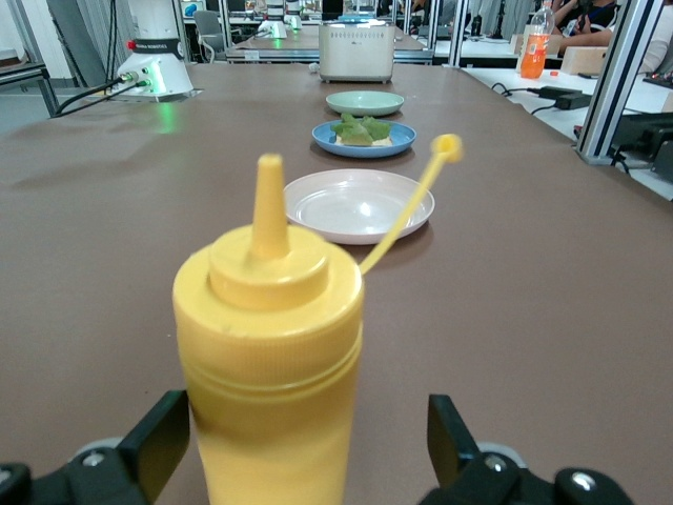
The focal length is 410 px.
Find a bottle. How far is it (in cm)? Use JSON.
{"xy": [268, 347], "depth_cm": 10.8}
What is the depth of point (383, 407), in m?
0.280
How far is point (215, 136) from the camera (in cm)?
83.0
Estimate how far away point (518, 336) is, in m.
0.338
